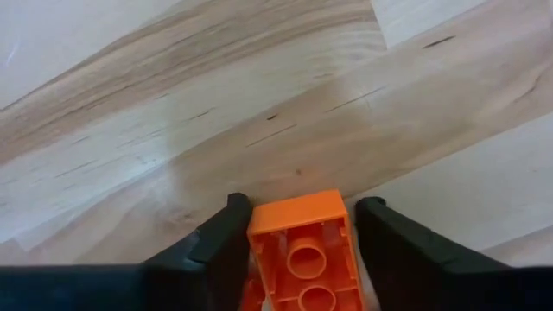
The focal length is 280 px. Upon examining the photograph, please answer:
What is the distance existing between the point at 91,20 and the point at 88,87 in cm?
2.2

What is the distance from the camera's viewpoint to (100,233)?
11.6 centimetres

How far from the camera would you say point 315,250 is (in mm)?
93

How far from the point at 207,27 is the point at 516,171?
11.9cm

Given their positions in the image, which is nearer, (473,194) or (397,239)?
(397,239)

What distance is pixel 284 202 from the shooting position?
10.0 centimetres

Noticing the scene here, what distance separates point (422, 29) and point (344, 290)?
88mm

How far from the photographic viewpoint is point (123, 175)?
107 mm

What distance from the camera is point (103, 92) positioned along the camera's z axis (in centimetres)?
9.8

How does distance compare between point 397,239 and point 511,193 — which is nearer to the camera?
point 397,239

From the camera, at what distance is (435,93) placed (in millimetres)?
93

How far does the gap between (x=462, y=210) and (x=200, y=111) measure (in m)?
0.104

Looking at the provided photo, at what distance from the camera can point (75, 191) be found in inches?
4.35

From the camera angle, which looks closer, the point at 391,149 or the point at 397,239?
the point at 397,239

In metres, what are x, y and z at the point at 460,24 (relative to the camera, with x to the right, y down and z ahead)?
(0.057, -0.042, 0.087)

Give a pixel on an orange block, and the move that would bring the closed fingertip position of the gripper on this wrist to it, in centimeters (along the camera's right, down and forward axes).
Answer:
[304,250], offset (-0.1, 1.2, -1.6)

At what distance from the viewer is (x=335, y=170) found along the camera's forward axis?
103mm

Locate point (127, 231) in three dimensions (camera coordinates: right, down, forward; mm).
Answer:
(-62, 30, 115)
